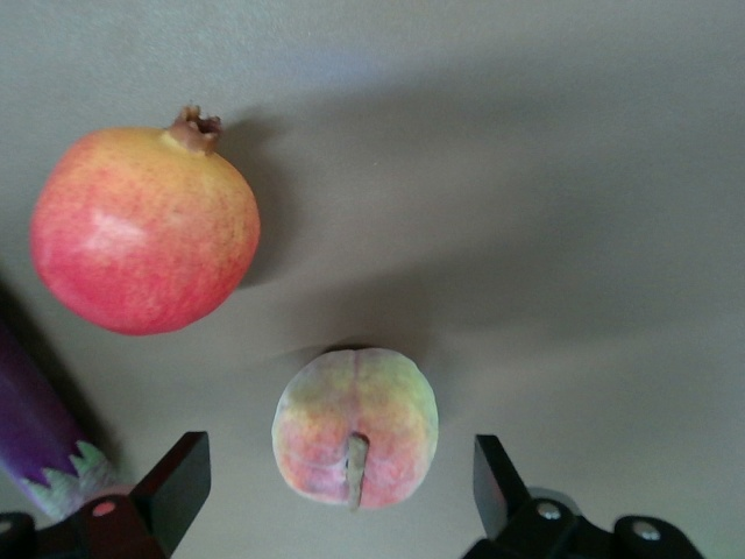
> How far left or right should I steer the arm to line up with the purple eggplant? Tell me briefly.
Best guess: 6.1 inches left.
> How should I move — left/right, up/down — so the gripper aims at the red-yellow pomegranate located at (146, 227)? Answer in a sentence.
Adjust 2.4 inches left and 3.1 inches up.
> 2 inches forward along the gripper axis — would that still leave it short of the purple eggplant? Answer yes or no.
yes
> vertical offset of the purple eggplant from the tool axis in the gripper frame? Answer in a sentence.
It's 1.6 inches down.
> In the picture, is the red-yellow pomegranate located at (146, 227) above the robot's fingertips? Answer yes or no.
Yes.
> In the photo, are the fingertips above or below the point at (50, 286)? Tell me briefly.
In the photo, the fingertips are below the point at (50, 286).
